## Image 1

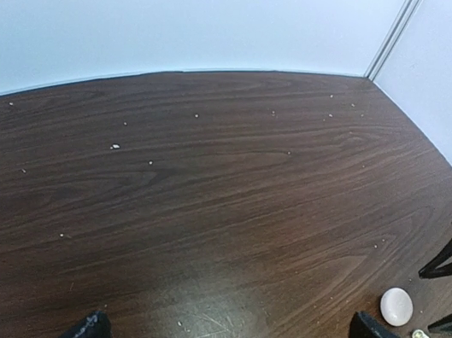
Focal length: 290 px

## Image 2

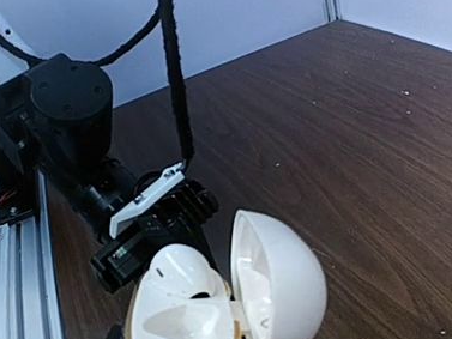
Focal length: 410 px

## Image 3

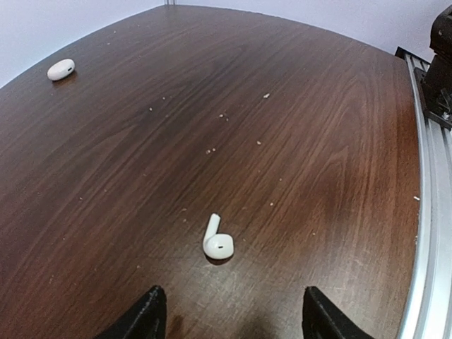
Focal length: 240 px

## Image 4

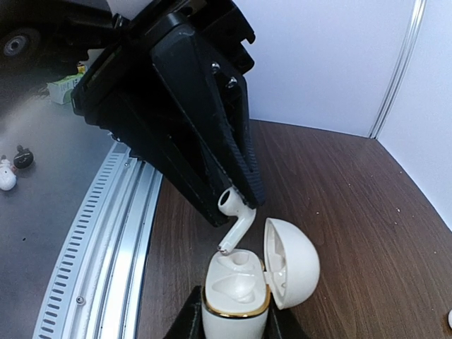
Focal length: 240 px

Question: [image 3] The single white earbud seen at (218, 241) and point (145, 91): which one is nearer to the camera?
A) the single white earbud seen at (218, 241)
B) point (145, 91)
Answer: A)

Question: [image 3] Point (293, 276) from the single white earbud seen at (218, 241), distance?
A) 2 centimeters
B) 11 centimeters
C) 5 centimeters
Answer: C)

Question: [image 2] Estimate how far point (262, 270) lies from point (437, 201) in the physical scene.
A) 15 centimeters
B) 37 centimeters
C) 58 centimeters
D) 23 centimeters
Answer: B)

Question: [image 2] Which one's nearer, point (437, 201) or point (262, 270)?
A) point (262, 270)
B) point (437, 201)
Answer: A)

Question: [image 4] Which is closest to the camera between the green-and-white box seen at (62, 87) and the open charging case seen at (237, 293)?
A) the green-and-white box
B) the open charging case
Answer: B)

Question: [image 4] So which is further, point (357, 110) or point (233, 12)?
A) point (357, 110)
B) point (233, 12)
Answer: A)

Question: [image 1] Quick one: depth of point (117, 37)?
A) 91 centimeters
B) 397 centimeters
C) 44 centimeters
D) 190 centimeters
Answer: C)

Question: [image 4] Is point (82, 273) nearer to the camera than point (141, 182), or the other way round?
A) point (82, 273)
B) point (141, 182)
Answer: A)

